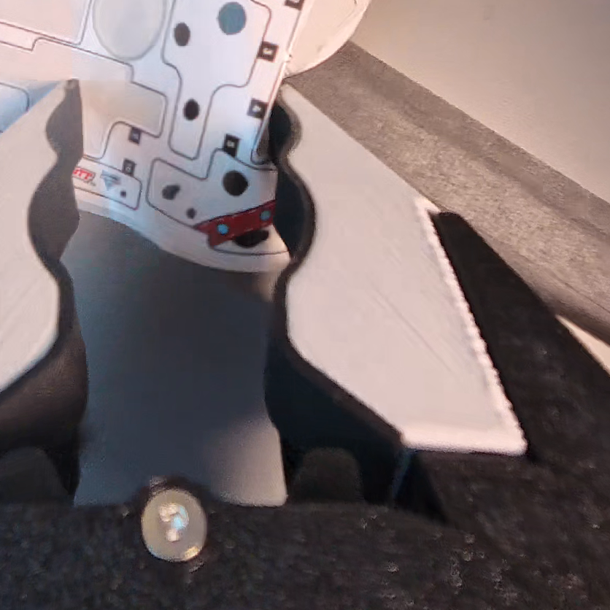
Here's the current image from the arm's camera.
The spot at <113, 132> has a depth from the camera of 13.9cm.
Looking through the camera, the spot at <437, 316> is about 8.5cm away.
The image puts the spot at <167, 452> at a depth of 16.0cm.
The distance between the lens and the spot at <558, 497> is 7.1cm.
The distance from the spot at <113, 132> to the spot at <558, 497> is 11.6cm.
Straight-line distance, the spot at <167, 452> to the spot at <300, 306>: 9.3cm.
